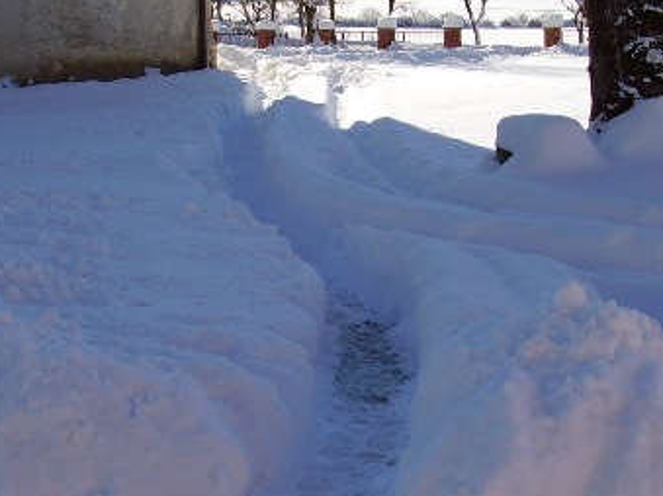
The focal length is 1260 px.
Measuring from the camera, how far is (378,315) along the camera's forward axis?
6.98 meters

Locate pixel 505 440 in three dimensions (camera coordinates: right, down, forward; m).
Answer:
(0.61, 0.67, 4.38)

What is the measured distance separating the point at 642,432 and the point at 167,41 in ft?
40.1

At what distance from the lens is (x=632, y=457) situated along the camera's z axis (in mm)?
4345

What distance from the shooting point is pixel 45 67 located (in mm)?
14449

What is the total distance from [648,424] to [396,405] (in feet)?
4.90

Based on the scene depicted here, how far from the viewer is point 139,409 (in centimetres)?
458

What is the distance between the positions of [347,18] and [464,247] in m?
65.7

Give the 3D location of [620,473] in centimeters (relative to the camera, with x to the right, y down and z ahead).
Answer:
(99, 77, 432)

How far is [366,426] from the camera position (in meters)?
5.44

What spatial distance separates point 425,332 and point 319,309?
0.77 meters

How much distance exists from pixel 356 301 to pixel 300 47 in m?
24.0

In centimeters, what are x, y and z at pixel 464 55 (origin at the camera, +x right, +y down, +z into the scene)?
(278, -402, 2628)

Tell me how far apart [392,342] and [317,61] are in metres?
17.1

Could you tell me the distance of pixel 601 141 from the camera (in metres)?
9.40

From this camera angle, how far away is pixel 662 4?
927cm

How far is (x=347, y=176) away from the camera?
9.84m

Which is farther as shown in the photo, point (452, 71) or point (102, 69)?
point (452, 71)

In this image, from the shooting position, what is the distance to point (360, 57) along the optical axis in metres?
24.8
